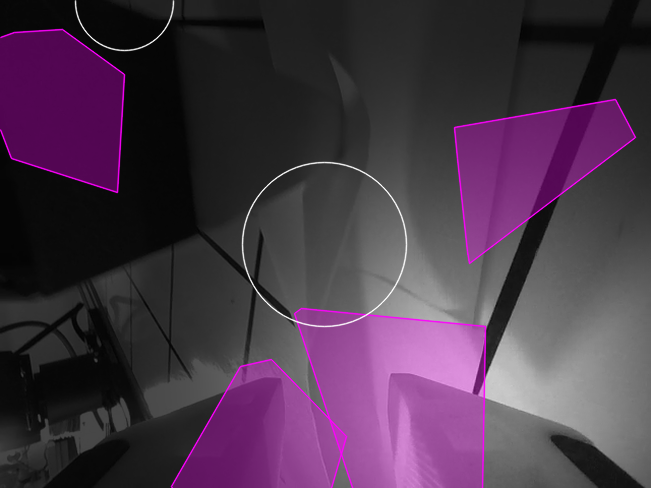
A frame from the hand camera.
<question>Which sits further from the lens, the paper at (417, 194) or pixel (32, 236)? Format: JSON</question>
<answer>{"value": "paper at (417, 194)"}</answer>
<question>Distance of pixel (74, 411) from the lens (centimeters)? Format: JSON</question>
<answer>{"value_cm": 40.4}</answer>
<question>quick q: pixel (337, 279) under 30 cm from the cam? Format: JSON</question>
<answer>{"value": true}</answer>
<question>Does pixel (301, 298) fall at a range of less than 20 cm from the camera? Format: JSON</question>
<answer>{"value": true}</answer>
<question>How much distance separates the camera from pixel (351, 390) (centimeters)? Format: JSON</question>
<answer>{"value_cm": 12.4}</answer>
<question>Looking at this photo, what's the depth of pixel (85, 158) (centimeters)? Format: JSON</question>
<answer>{"value_cm": 6.7}</answer>
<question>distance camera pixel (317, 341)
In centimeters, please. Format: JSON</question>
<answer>{"value_cm": 13.0}</answer>
